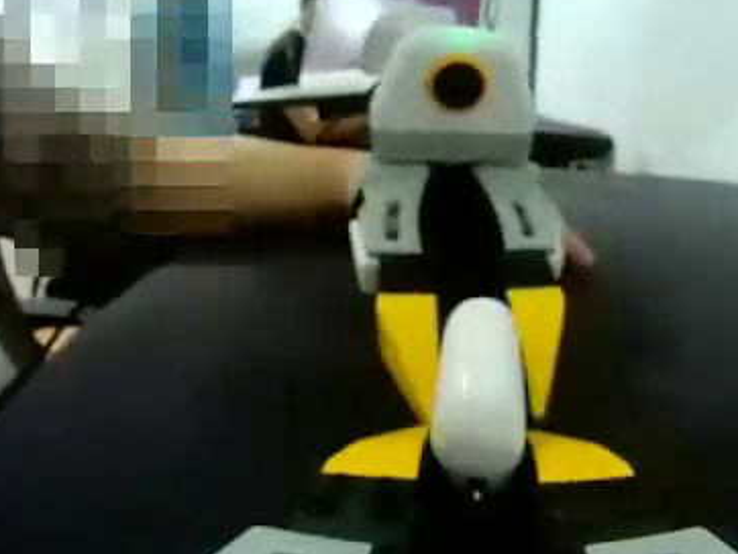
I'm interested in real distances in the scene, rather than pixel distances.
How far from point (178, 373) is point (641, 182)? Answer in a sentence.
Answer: It's about 54.7 cm.
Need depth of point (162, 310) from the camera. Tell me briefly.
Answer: 21.6 cm from the camera.
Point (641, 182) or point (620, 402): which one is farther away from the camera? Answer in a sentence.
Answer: My answer is point (641, 182).
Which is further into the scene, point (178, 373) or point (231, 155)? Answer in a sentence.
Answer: Point (231, 155) is more distant.
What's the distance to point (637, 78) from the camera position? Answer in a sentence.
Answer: I'd say 86.7 cm.
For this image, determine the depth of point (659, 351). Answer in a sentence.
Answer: I'd say 14.9 cm.
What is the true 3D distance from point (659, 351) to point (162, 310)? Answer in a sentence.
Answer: It's about 24.3 cm.
